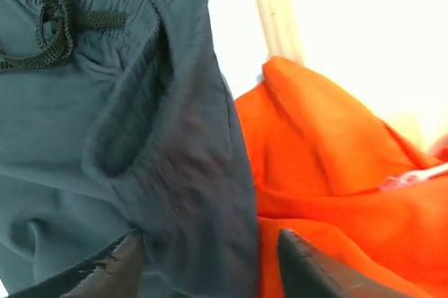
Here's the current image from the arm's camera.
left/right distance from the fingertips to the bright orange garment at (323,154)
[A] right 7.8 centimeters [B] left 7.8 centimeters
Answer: [A] right 7.8 centimeters
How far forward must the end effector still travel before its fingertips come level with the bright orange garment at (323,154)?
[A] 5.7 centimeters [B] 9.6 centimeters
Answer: [B] 9.6 centimeters
